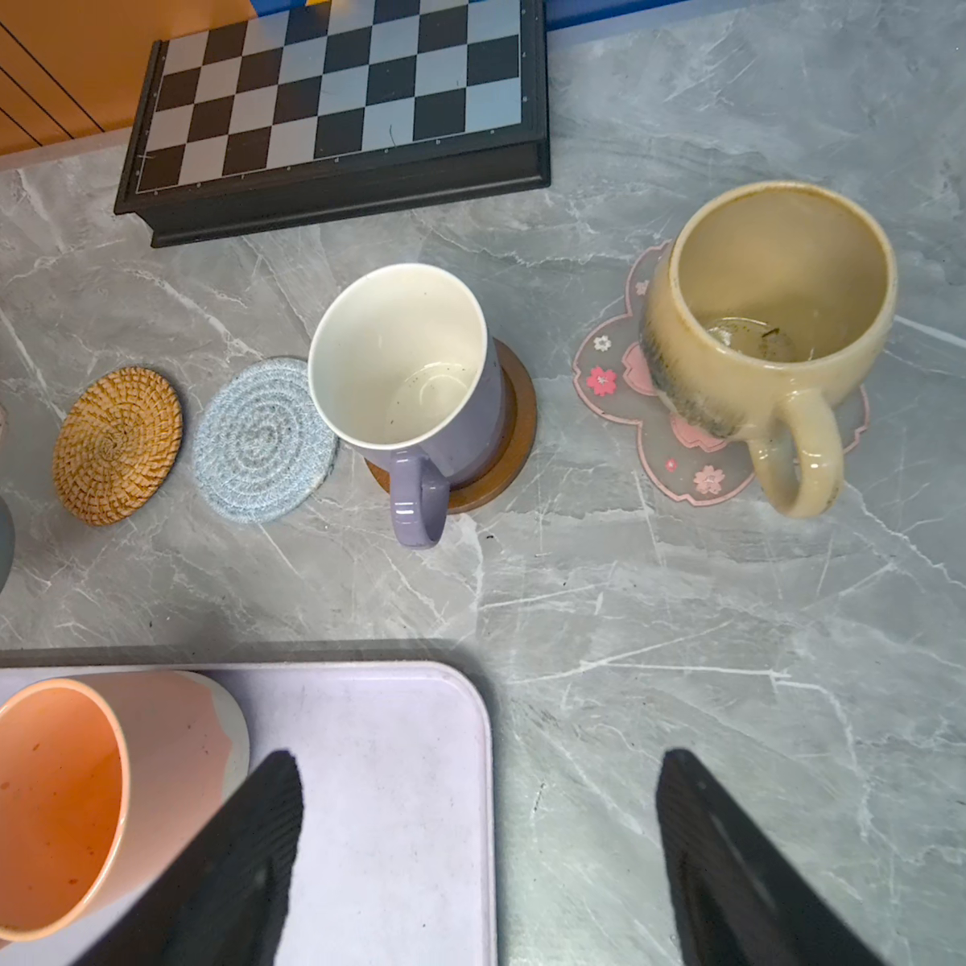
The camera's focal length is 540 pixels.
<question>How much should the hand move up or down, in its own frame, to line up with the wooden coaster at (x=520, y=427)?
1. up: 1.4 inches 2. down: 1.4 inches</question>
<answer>2</answer>
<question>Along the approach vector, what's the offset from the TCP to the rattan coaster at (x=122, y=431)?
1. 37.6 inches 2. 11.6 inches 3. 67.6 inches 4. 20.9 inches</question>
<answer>2</answer>
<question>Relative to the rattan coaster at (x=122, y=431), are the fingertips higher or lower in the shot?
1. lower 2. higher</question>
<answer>1</answer>
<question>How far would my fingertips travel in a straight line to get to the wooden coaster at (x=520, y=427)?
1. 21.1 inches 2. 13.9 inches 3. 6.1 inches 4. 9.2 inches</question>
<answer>4</answer>
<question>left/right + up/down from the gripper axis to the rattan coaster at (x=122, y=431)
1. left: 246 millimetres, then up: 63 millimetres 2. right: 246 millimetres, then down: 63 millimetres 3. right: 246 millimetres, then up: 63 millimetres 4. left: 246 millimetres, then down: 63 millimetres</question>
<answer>4</answer>
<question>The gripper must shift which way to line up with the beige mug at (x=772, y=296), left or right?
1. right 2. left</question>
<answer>1</answer>
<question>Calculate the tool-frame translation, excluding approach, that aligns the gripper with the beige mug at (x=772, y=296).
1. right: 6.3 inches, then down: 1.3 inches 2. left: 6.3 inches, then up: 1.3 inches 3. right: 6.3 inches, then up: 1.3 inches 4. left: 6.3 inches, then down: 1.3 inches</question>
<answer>3</answer>
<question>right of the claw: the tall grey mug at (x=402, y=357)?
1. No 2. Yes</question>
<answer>1</answer>
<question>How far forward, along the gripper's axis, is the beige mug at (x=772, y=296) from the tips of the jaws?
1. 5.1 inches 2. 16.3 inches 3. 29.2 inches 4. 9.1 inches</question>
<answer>4</answer>
